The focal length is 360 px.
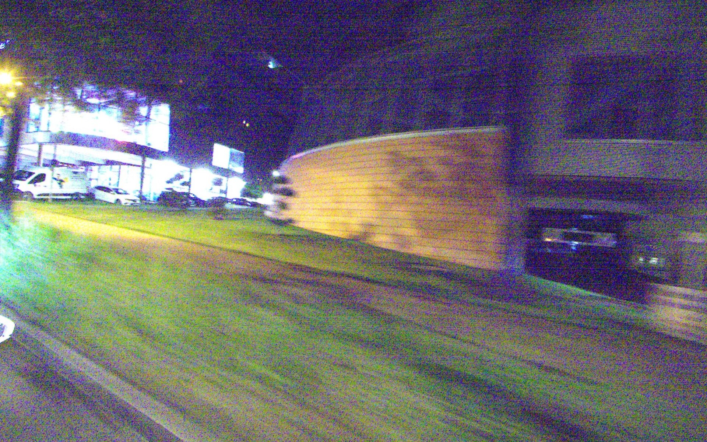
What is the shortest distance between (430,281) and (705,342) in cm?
697

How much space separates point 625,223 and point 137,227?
118ft

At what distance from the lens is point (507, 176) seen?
7.82 meters

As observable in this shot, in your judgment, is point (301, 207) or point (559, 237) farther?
point (559, 237)

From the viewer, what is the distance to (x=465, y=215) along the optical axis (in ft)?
41.9

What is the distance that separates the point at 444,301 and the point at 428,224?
614cm

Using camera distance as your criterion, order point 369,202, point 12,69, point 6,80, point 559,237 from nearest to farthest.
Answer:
point 6,80 → point 12,69 → point 369,202 → point 559,237

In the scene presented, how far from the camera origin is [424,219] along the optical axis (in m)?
13.4

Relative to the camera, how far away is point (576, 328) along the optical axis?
6.45 m

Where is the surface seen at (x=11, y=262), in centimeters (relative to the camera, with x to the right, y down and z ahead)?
(-547, 49, 579)

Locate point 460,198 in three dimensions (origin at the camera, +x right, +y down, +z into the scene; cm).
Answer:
(379, -113, 1301)

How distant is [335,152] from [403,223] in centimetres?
578

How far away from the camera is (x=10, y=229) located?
319 inches

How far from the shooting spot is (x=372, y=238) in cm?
1438

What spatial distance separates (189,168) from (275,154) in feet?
54.6

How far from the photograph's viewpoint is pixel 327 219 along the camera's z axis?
1635 centimetres

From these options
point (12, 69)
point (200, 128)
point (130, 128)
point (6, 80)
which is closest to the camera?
point (6, 80)

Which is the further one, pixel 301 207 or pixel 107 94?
pixel 301 207

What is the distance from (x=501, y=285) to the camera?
7.91 meters

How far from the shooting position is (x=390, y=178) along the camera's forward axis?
14.7m

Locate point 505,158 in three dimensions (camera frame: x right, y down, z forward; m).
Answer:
(3.26, -1.51, 7.91)

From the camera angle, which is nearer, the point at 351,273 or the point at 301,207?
the point at 351,273

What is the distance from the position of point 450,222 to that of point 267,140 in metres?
46.4
